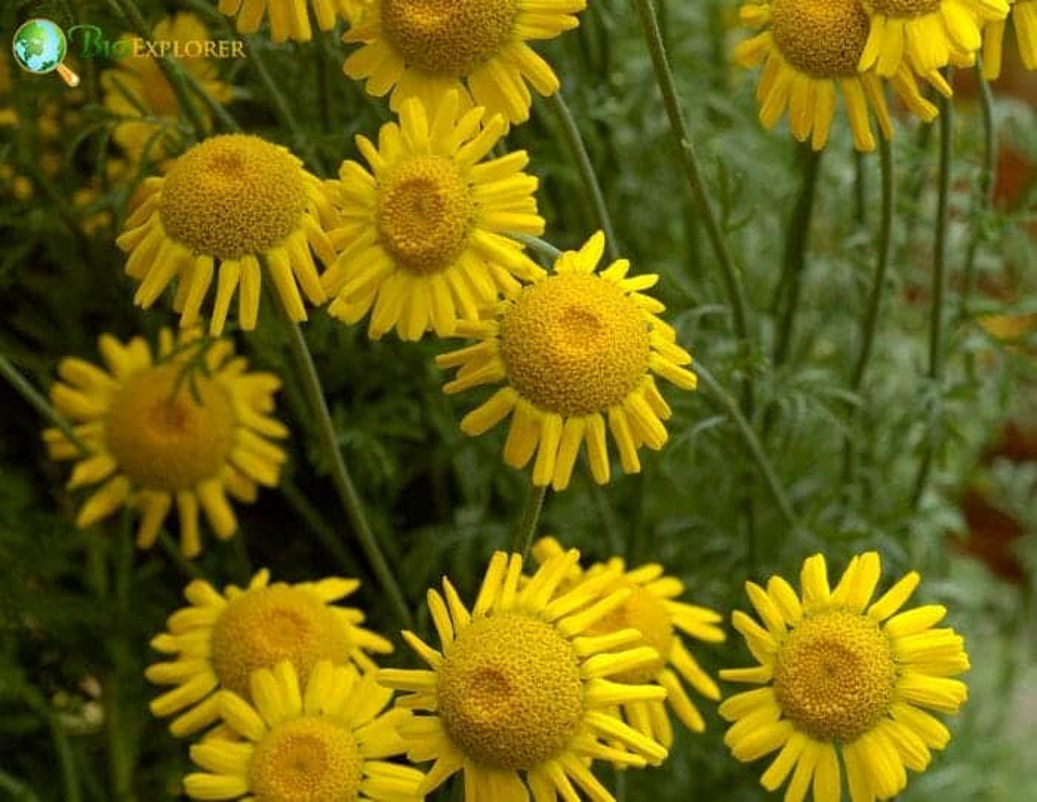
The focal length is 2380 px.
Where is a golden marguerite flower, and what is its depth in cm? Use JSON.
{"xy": [523, 687], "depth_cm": 28.8}
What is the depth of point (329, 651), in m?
0.327
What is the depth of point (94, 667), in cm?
37.1
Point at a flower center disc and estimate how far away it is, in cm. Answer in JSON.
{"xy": [510, 691], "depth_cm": 28.7}
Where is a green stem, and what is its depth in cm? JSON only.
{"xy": [938, 289], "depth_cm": 35.7}
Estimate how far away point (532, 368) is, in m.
0.300
